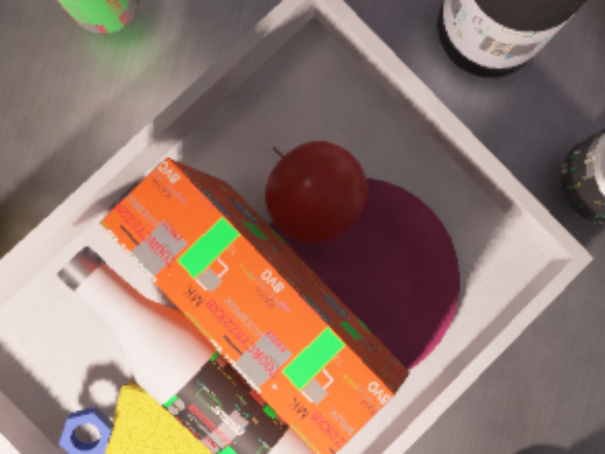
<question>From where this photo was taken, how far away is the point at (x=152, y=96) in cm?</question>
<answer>82.6</answer>
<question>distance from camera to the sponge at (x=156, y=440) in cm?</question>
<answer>77.4</answer>
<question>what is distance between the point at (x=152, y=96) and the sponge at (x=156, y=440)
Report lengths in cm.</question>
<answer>26.8</answer>
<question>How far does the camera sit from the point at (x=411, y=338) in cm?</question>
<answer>79.8</answer>
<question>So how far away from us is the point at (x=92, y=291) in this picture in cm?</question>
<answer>72.4</answer>
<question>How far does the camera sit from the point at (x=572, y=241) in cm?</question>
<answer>74.0</answer>
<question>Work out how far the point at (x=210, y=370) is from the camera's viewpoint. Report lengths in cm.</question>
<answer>71.7</answer>
